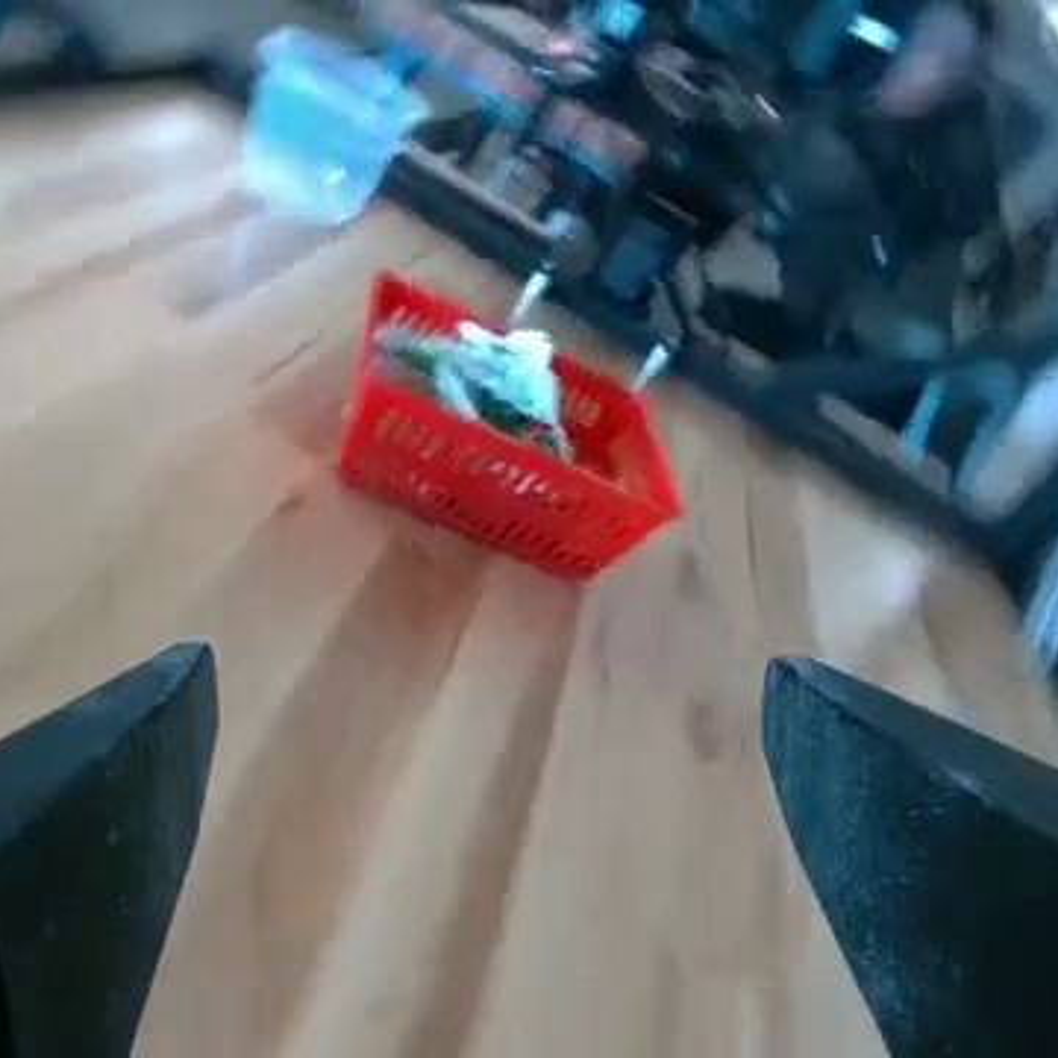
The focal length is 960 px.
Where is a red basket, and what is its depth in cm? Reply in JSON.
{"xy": [565, 512], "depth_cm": 40.6}
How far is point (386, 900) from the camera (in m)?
0.27
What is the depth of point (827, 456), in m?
0.74
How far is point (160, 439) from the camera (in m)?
0.38
